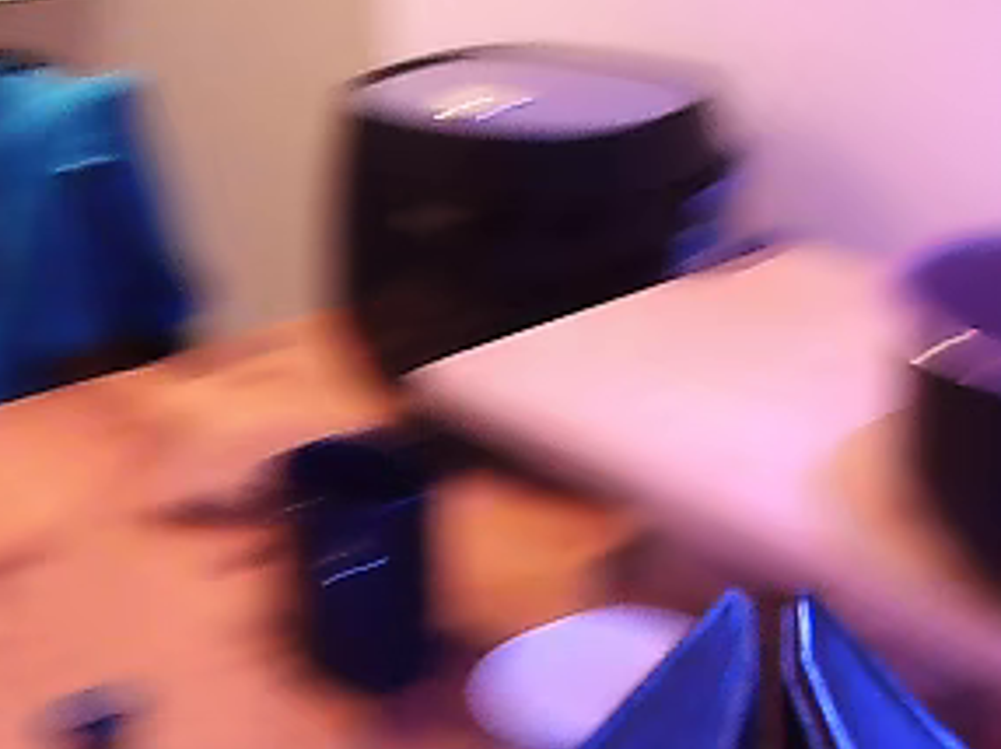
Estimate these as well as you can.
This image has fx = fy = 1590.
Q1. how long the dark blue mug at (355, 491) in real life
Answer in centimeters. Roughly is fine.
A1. 12 cm

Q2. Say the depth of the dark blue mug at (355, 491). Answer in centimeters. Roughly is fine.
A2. 77 cm

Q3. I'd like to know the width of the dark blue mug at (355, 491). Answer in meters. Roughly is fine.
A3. 0.06 m

